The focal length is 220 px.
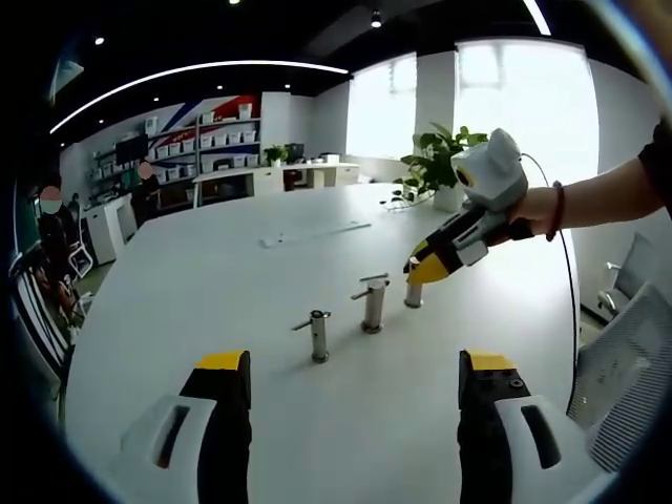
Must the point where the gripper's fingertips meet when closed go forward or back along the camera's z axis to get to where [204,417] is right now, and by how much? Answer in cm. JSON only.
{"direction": "back", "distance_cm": 6.7}

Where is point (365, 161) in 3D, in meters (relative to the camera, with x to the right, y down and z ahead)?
(0.302, -1.760, 3.884)

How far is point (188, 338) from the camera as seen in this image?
0.215 meters

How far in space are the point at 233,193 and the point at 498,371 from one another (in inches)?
200.39

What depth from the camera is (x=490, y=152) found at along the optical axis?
0.170 meters

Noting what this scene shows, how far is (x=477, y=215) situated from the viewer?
9.13 inches

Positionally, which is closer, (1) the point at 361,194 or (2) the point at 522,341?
(2) the point at 522,341

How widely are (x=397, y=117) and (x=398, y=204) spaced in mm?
3019

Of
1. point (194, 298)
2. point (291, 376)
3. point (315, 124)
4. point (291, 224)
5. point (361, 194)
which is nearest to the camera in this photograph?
point (291, 376)

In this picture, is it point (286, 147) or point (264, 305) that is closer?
point (264, 305)

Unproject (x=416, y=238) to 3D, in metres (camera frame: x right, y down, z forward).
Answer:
(0.168, -0.043, 0.544)

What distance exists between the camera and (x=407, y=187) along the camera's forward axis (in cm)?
80.6

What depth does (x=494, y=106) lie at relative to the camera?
1709 mm

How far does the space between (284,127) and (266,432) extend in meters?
5.840

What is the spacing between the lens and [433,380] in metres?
0.193

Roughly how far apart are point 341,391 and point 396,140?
3691 millimetres

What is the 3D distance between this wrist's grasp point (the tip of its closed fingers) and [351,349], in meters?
0.128

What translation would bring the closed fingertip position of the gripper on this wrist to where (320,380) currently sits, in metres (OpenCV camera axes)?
(-0.032, 0.065, 0.079)

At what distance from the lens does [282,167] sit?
2899 millimetres

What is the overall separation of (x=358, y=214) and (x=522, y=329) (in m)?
0.569

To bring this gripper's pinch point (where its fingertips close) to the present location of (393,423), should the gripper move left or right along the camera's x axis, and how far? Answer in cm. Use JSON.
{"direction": "right", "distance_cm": 3.5}

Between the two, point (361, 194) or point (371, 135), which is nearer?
point (361, 194)

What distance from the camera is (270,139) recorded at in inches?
181.63

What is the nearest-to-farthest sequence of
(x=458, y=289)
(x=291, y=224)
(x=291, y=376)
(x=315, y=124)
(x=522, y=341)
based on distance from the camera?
(x=291, y=376) < (x=522, y=341) < (x=458, y=289) < (x=291, y=224) < (x=315, y=124)

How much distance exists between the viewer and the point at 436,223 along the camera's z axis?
2.230 feet

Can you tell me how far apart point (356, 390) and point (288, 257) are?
296mm

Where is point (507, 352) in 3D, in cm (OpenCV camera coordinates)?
(20.3, 12.4, 21.4)
